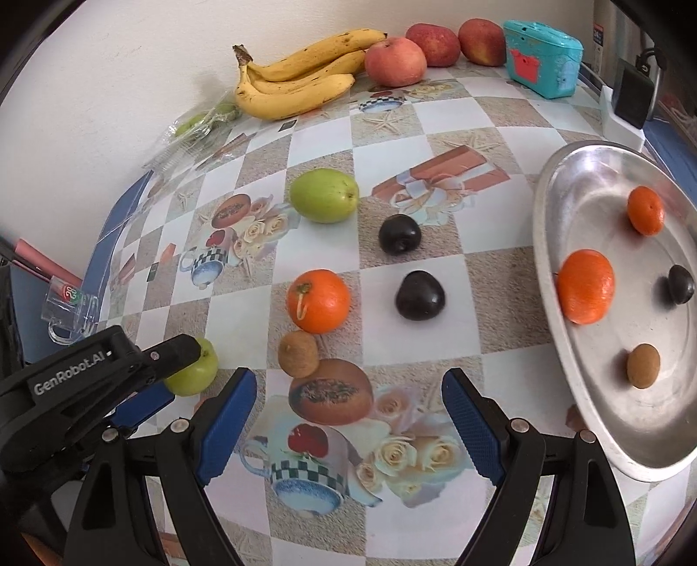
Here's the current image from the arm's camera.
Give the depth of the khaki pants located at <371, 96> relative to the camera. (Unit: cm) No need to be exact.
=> khaki pants not visible
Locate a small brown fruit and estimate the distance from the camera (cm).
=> <299, 354>, 14 cm
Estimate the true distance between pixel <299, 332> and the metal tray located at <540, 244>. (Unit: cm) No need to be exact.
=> 14 cm
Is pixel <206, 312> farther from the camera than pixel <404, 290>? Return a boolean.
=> true
